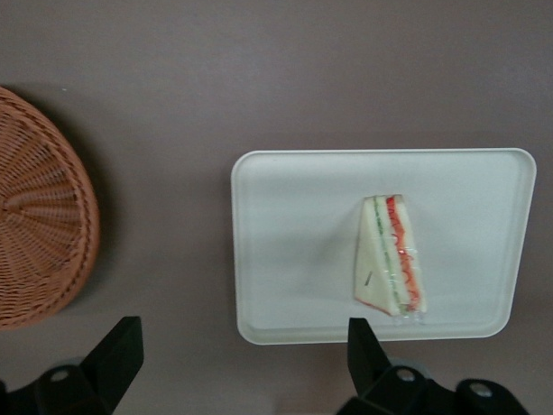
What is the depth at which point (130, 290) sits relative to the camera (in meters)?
0.465

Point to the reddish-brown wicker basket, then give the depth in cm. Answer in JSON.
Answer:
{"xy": [28, 232], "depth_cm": 42.8}

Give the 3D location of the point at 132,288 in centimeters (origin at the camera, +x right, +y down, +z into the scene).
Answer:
(-19.3, 10.8, 46.4)

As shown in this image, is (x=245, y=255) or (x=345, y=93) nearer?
(x=345, y=93)

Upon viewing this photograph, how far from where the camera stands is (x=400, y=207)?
1.417ft

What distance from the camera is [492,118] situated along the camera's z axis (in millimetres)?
425

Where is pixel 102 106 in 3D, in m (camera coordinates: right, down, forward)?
(-0.204, -0.119, 0.406)

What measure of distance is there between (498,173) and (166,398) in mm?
553

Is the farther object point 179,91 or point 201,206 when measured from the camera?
point 201,206

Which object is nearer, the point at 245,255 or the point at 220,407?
the point at 245,255

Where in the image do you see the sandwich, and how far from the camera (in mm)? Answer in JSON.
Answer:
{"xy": [391, 255], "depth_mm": 393}

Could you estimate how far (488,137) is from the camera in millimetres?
430

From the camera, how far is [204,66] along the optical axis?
40.0 cm

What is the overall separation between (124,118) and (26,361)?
0.372 metres

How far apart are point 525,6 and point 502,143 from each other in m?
0.151

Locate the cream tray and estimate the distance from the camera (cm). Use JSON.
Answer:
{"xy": [290, 250], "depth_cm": 45.9}

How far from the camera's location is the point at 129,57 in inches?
15.55

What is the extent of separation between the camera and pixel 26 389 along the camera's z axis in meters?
0.103

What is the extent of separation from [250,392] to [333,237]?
266 mm

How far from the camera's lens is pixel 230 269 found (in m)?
0.463
